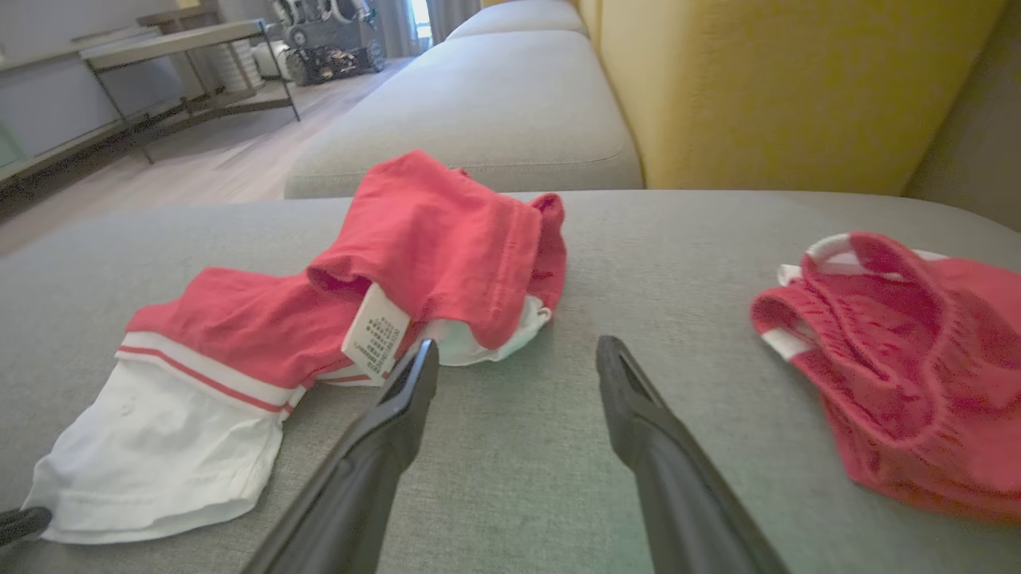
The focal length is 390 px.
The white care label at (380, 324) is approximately 2 cm in width.
